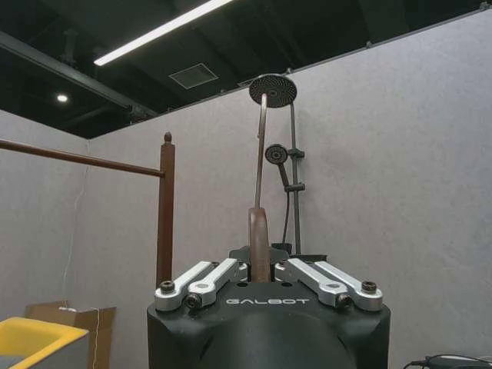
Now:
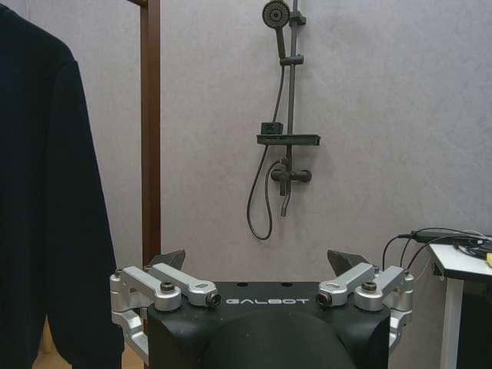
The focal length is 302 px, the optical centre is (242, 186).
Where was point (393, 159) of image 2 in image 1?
[399, 275]
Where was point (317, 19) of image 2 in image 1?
[313, 152]
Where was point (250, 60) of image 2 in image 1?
[261, 187]
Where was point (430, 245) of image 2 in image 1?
out of view
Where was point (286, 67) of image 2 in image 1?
[290, 193]
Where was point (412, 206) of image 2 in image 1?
[427, 325]
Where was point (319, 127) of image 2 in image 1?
[325, 245]
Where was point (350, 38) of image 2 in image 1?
[343, 167]
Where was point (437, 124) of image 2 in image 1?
[435, 241]
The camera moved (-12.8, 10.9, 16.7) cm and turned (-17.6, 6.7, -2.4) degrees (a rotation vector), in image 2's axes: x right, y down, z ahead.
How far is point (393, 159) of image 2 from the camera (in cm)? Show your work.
Same point in image 1: (399, 275)
Lens distortion: small
With the camera's turn undone = (399, 275) rotated by (17.6, -6.7, 2.4) degrees = (349, 183)
Disparity in x = 349 − 393 = -44 px
Pixels from centre = 349 − 242 = 107 px
Depth = (focal length × move right − pixels from centre × move ahead) / disparity = (302 × (-12.8) − 107 × 16.7) / (-44) = (-3865.6 − 1786.9) / (-44) = -5652.5 / (-44) = 128.5 cm
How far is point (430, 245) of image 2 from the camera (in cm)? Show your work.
Same point in image 1: out of view, so can't triangulate
Depth by eye ≈ 100.4 cm
